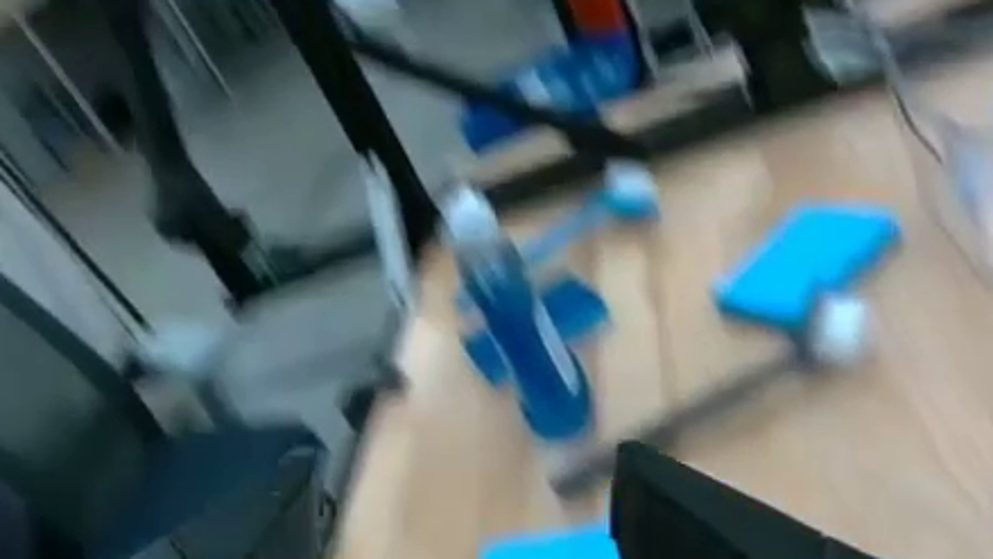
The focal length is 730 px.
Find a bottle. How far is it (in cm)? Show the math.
Location: (546, 367)
Edges: (459, 191), (575, 437)
Span in pixels = sqrt((575 - 459)^2 + (437 - 191)^2) = 272 px
True span: about 17.5 cm
Depth = focal length * true span / span in pixels = 730 * 17.5 / 272 = 47.0 cm
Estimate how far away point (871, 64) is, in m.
0.61
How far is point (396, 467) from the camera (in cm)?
53.7
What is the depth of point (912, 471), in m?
0.35
